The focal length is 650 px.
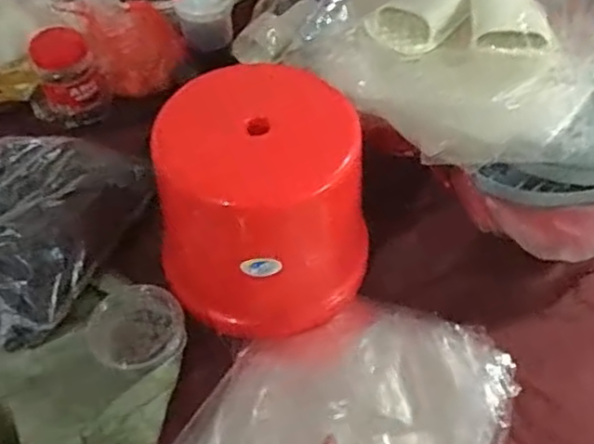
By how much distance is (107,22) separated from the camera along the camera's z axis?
103.9 centimetres

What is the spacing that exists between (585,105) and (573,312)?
0.29 meters

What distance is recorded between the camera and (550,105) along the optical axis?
71.9cm

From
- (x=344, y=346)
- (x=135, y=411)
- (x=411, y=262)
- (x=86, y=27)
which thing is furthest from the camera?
(x=86, y=27)

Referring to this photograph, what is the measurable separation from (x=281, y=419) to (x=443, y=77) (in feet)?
1.48

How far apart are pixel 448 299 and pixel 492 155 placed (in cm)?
25.2

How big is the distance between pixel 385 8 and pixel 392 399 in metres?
0.52

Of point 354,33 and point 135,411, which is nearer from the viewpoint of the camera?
point 135,411

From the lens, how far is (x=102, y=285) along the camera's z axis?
33.88 inches

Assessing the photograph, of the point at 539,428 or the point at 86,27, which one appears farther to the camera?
the point at 86,27

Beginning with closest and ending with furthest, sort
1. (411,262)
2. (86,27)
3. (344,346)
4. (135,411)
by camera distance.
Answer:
(135,411) < (344,346) < (411,262) < (86,27)

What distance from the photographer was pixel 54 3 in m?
1.07

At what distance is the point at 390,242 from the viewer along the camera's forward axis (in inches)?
38.24

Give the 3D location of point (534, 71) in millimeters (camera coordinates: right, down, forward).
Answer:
(284, -179, 765)

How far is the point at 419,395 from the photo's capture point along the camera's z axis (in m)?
0.79

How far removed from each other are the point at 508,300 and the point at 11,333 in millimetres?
640

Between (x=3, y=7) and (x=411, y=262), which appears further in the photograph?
(x=3, y=7)

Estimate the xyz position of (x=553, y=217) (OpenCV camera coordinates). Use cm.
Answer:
(33.9, -0.6, 84.2)

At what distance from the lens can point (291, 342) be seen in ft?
2.76

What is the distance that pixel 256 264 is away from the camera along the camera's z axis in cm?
74.8

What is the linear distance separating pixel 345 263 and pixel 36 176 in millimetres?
428

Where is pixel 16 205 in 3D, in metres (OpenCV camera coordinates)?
(-0.345, -0.020, 0.809)

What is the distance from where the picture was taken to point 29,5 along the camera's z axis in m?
1.18
